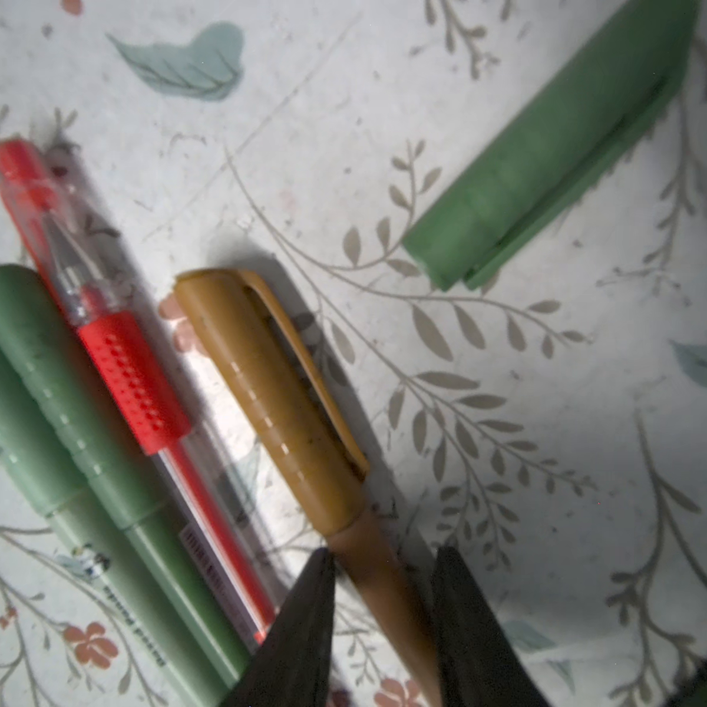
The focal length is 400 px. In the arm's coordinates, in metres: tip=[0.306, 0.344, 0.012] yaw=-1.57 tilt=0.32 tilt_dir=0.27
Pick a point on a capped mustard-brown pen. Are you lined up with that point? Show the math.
Capped mustard-brown pen: at (270, 378)
Going straight down, the gripper lands at: (392, 573)
Error right in the picture ≈ -0.024 m
Error up in the picture ≈ 0.046 m
Picture right, in the arm's axes = (cos(yaw), sin(yaw)) = (cos(-1.57), sin(-1.57)) = (0.001, -1.000)
Picture up, in the arm's axes = (-sin(yaw), cos(yaw)) = (1.000, 0.001)
Move = error right × picture right + error up × picture up = -0.024 × (0.001, -1.000) + 0.046 × (1.000, 0.001) = (0.046, 0.024) m
Goal = tip + move = (0.306, 0.344) + (0.046, 0.024) = (0.352, 0.368) m
Length of the move = √(0.046² + 0.024²) = 0.052 m
Lined up (within 0.02 m)? 0.052 ≥ 0.02, so no
